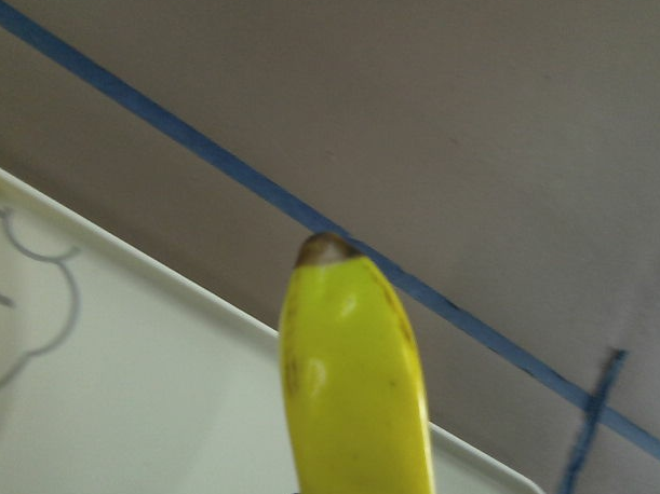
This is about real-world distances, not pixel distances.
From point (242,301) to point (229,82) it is 10.4 centimeters.
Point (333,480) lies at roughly 10.3 centimeters from the camera.
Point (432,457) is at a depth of 25.3 centimeters.
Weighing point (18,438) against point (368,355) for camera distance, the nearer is point (368,355).
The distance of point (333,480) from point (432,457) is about 16.9 centimeters.
